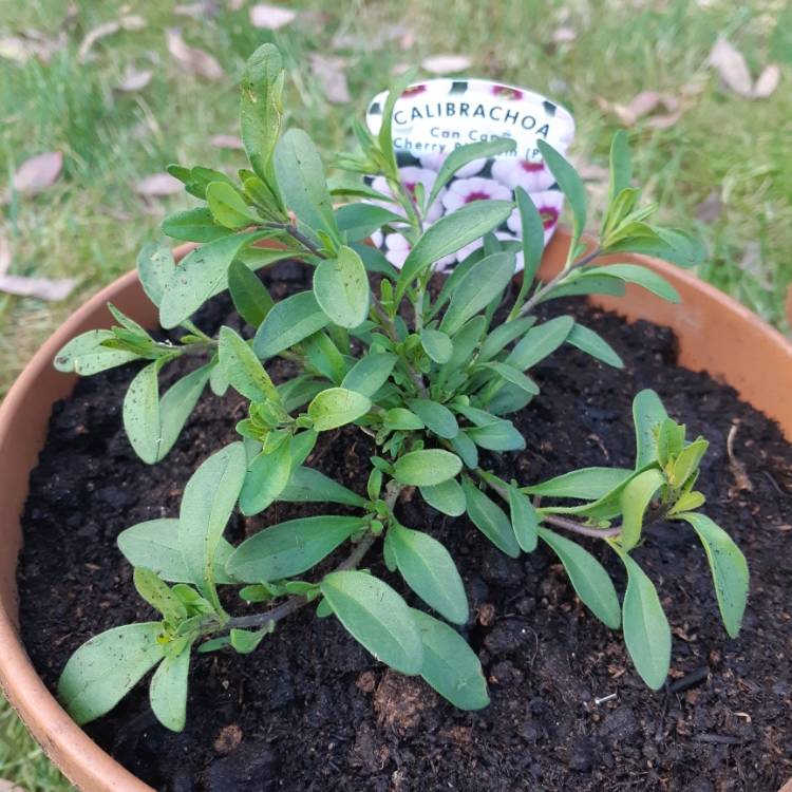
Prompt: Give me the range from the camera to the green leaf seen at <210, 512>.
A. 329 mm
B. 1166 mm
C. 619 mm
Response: A

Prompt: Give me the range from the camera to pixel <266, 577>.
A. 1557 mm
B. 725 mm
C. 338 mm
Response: C

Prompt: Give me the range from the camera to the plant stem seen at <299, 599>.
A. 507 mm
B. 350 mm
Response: B

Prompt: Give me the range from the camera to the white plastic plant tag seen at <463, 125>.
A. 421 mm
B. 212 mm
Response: A

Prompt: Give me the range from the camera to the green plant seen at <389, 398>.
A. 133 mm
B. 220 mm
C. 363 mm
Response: C

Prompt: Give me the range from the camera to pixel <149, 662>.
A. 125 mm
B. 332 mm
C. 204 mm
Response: B

